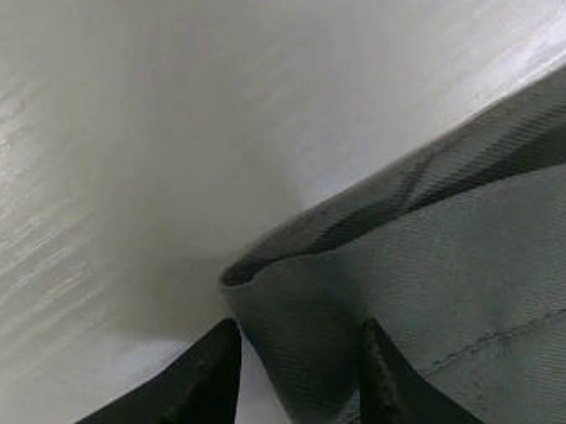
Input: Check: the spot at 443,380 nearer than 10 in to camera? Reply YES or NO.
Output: YES.
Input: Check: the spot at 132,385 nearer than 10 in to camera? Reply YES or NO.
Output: YES.
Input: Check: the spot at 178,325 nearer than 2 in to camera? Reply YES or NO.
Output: NO.
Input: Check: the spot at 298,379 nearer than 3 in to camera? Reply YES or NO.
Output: NO.
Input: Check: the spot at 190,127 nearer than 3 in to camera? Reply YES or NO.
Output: NO.
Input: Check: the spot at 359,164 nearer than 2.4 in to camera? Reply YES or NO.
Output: NO.
